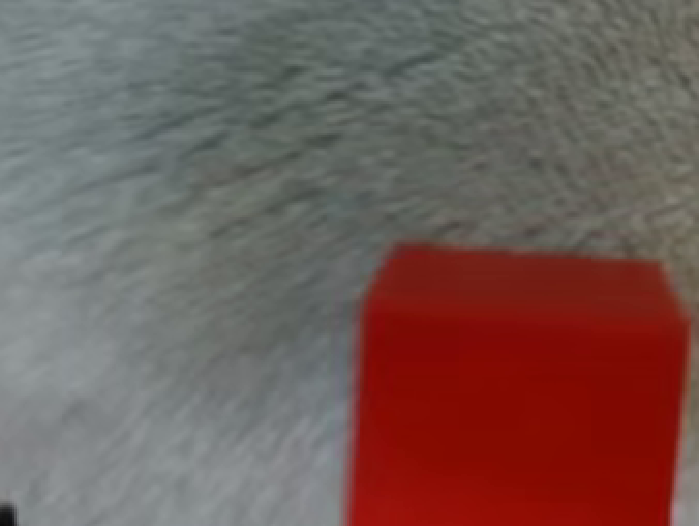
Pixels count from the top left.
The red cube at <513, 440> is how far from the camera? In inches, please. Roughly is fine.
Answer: 6
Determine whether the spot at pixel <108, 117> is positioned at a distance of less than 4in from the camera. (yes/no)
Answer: no
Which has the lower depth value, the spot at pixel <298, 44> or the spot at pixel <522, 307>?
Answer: spot at pixel <522, 307>
